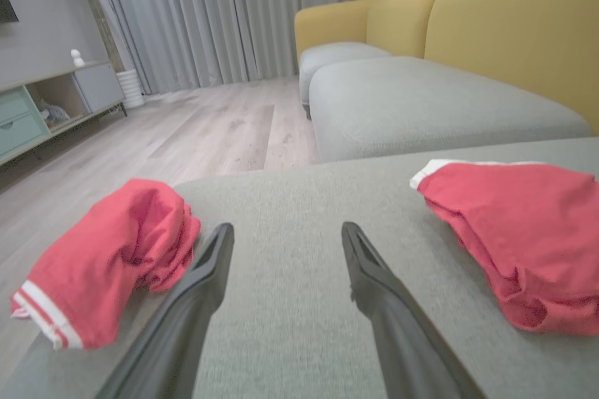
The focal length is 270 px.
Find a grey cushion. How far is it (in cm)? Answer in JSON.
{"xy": [395, 104], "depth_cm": 67.4}
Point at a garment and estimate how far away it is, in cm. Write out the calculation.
Position in the image: (122, 252)
Edge pixels: (42, 331), (182, 199)
Span in the image = √((182 − 42)² + (331 − 199)²) = 192 px
Physical span ≈ 16.0 cm
Depth = focal length × physical span ÷ span in the image = 270 × 16.0 ÷ 192 = 22.5 cm
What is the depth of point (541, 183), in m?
0.213
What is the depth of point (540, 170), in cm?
22.5
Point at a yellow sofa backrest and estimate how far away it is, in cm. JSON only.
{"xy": [558, 47], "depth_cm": 65.4}
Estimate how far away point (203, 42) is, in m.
3.193
